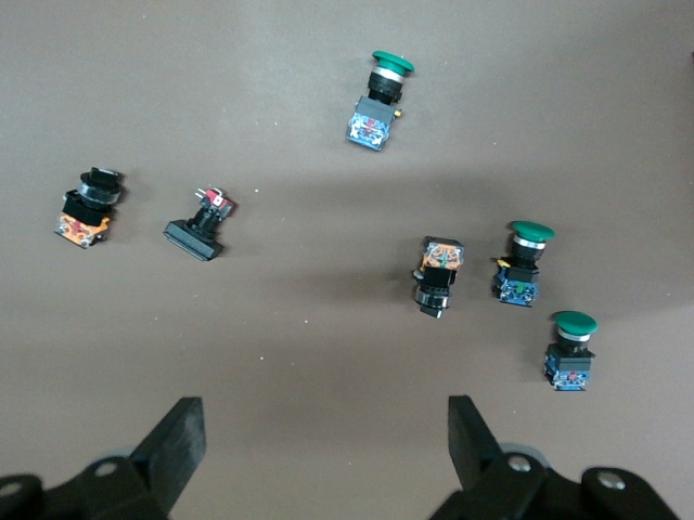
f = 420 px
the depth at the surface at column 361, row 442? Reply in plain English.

The camera's distance to the surface at column 361, row 442 comes out to 49.2 centimetres.

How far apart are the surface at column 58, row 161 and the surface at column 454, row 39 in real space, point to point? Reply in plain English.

The surface at column 58, row 161 and the surface at column 454, row 39 sit about 39.3 centimetres from each other.

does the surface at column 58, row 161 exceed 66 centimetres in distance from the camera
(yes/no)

no

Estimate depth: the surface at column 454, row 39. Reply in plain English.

By my estimate, the surface at column 454, row 39 is 36.6 centimetres from the camera.

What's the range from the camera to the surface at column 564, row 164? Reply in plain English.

The range from the camera to the surface at column 564, row 164 is 39.3 centimetres.

